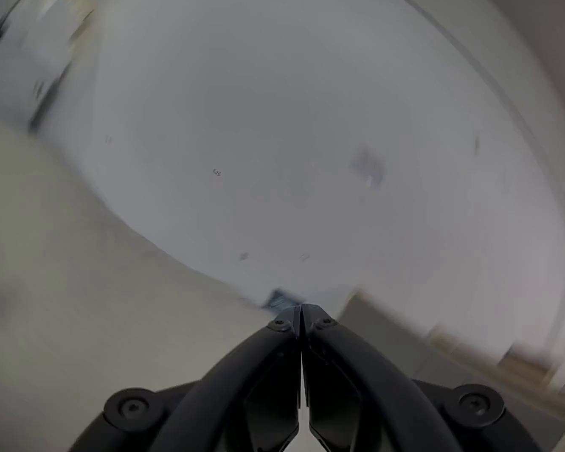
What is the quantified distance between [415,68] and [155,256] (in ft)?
6.254

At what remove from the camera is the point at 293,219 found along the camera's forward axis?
4.021 feet

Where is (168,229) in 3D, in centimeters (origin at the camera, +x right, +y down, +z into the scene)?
(-58.4, 2.6, 115.5)

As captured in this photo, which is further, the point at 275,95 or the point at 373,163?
the point at 373,163

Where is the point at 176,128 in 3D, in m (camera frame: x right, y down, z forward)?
(-0.564, -0.491, 1.119)

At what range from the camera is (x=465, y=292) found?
1405 mm

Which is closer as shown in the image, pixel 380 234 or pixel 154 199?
pixel 154 199

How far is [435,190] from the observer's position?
131.0 cm

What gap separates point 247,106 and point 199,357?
3.725ft

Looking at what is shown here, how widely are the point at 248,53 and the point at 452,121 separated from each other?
4.662ft

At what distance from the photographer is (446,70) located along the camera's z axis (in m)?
1.250

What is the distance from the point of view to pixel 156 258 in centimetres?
97.7

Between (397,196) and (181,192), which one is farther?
(397,196)

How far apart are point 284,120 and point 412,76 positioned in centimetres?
95.6

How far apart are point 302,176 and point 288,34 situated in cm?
89.1

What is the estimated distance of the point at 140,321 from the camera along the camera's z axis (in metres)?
0.610

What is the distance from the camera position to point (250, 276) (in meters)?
1.222

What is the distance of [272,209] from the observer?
1.210 metres

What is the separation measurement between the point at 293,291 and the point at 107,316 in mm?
900

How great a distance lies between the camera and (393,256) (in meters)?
1.308

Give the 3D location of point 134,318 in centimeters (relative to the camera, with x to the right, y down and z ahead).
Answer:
(-44.0, 28.2, 60.6)
